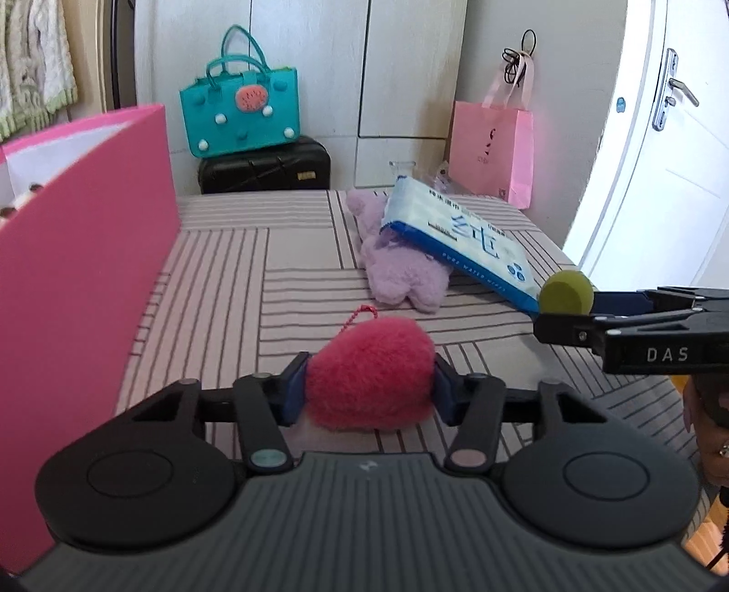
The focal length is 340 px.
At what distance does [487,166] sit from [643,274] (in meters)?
0.64

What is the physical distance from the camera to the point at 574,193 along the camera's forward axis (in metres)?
0.65

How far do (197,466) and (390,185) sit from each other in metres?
1.23

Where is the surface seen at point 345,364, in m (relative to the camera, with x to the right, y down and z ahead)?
(-0.008, 0.033, 0.132)

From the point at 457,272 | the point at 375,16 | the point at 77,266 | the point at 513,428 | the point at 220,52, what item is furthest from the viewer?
the point at 375,16

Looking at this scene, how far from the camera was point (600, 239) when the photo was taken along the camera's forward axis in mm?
706

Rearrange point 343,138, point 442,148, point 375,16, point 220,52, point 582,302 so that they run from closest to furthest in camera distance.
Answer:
point 582,302
point 220,52
point 375,16
point 343,138
point 442,148

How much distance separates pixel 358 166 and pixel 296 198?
865mm

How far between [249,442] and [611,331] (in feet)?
0.49

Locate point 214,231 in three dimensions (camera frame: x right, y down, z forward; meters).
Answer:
(-0.129, -0.042, 0.267)

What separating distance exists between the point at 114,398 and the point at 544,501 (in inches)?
7.20

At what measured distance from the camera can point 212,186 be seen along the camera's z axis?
30.50 inches

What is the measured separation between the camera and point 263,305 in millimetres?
204

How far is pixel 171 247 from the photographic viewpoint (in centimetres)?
24.0

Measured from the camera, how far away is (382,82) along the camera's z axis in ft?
3.13

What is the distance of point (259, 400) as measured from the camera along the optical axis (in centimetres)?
8.8

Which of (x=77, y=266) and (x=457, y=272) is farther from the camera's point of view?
(x=457, y=272)

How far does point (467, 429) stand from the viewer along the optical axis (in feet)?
0.24

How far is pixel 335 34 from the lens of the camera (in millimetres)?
812

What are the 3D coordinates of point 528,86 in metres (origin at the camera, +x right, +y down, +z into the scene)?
(0.418, -0.505, 0.704)

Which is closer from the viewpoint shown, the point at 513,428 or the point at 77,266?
the point at 77,266

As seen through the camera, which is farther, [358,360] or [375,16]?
[375,16]

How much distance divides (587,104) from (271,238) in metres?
0.72
